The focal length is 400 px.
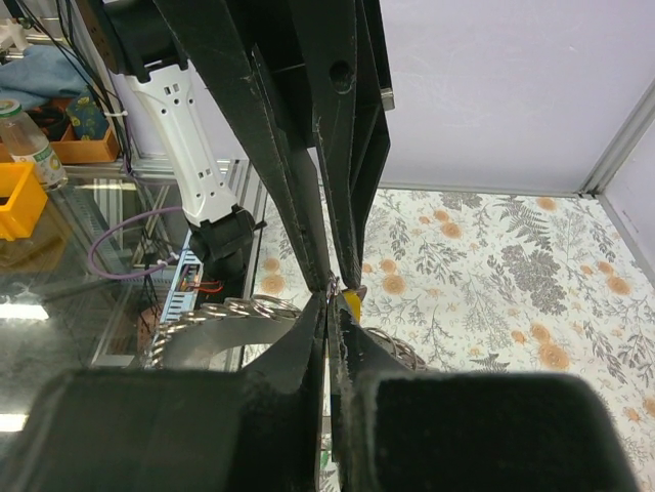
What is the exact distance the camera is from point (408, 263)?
27.84 inches

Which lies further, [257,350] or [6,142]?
[6,142]

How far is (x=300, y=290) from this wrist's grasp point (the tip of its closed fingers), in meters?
0.51

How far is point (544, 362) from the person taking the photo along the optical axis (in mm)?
597

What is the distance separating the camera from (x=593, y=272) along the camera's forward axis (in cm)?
71.9

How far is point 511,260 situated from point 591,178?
0.35m

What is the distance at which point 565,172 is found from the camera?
2.911ft

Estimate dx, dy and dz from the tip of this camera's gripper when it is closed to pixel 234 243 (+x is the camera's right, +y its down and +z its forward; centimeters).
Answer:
(-13.9, -2.9, 43.1)

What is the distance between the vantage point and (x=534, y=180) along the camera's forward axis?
90.6 cm

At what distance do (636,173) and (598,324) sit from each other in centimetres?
36.3

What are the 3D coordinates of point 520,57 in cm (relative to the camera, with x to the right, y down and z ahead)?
(33.4, -34.0, 70.0)

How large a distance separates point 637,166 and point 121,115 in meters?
1.03

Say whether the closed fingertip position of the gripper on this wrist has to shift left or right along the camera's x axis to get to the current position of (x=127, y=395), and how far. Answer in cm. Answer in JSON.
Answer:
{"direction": "left", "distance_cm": 1.6}

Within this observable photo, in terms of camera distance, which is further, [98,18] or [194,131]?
[194,131]

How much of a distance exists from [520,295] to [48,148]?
34.86 inches

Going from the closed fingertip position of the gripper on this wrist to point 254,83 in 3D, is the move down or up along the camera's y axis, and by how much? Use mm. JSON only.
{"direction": "up", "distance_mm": 74}

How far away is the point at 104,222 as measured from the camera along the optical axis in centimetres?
73.2

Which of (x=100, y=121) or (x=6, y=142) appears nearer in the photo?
(x=6, y=142)

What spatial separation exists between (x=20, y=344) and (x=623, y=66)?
1.08 meters

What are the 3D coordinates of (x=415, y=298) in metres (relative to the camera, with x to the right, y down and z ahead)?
(0.138, 0.079, 0.660)

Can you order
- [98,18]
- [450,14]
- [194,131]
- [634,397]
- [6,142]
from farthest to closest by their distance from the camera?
[6,142] → [450,14] → [634,397] → [194,131] → [98,18]

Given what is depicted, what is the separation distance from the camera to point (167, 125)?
460 mm

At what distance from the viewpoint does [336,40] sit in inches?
4.85

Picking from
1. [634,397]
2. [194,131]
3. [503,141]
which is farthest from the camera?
[503,141]

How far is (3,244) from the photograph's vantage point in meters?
0.68

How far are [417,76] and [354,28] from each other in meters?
0.67

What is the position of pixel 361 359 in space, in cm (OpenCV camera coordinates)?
(0.7, 2.3, 8.5)
